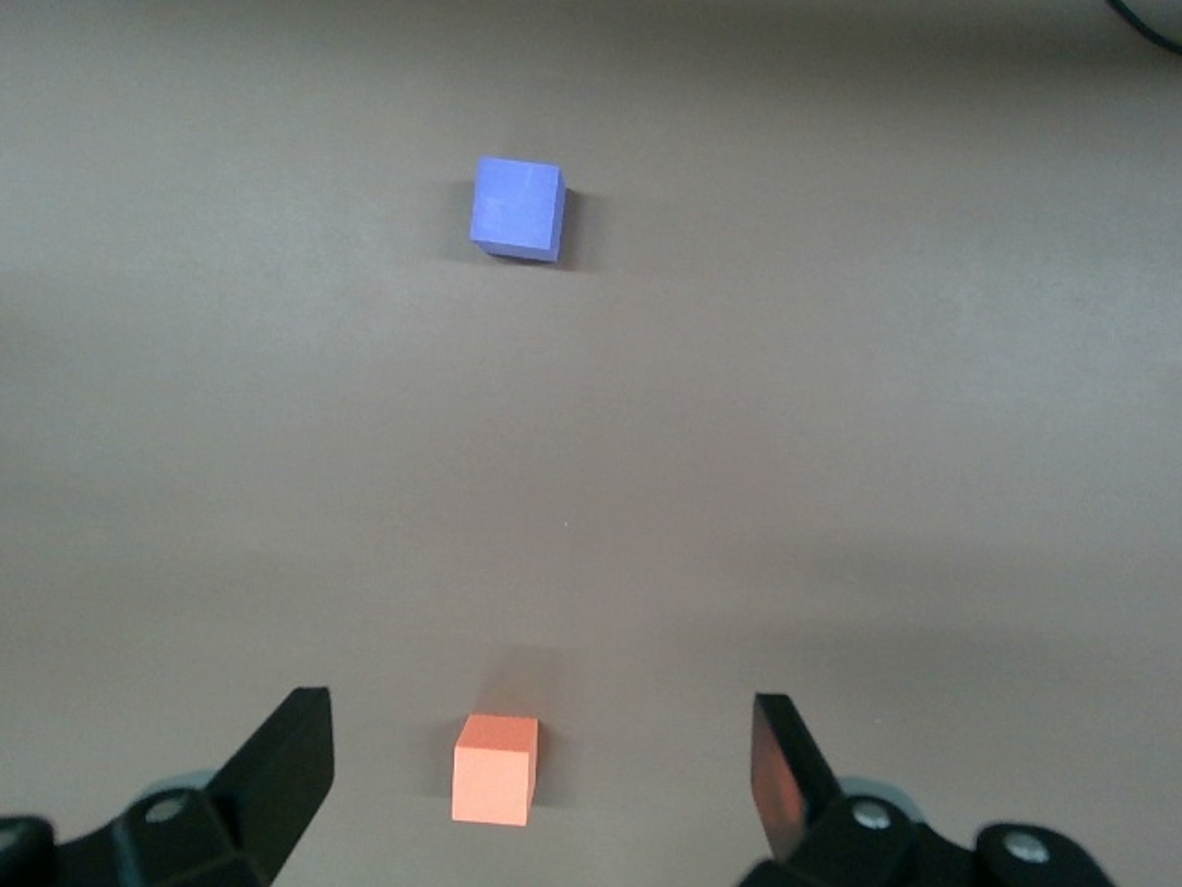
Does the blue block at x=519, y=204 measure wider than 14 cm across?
No.

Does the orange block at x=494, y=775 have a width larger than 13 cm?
No.

